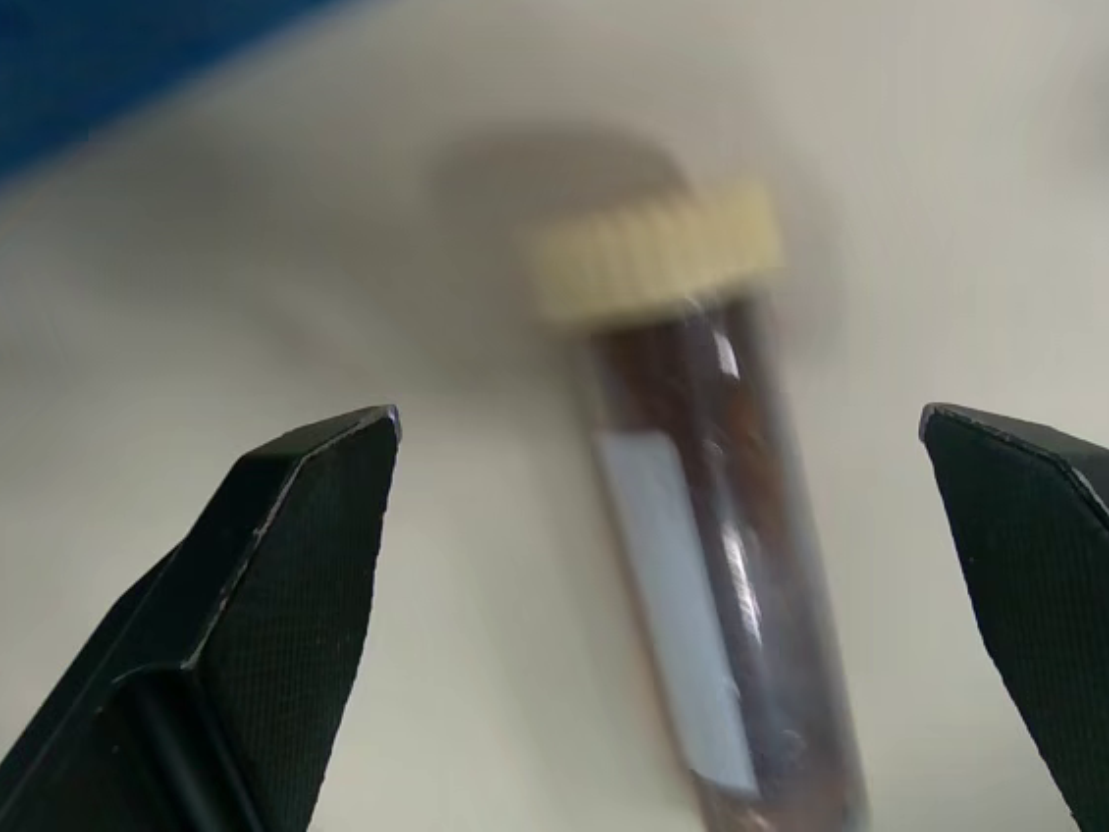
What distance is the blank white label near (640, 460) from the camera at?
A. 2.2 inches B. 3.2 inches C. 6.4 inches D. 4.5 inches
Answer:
D
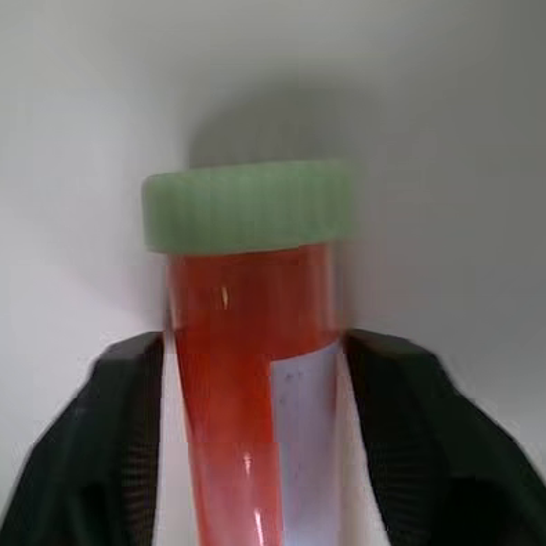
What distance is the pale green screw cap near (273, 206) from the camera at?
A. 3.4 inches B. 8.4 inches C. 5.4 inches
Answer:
A
